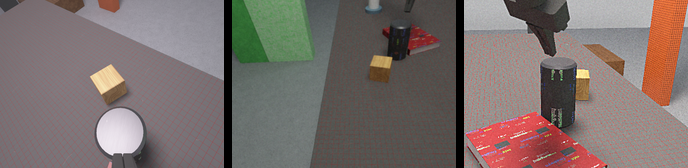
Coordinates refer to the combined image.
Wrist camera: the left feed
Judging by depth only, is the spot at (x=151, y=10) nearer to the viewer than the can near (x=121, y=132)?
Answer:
no
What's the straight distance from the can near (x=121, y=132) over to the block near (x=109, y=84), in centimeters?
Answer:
13.4 cm
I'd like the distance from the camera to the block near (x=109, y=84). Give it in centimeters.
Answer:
28.5 cm
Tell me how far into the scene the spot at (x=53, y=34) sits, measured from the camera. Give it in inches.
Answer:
20.4 in
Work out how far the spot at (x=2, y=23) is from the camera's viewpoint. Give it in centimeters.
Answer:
63.9 cm
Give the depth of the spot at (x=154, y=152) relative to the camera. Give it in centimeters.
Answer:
25.5 cm
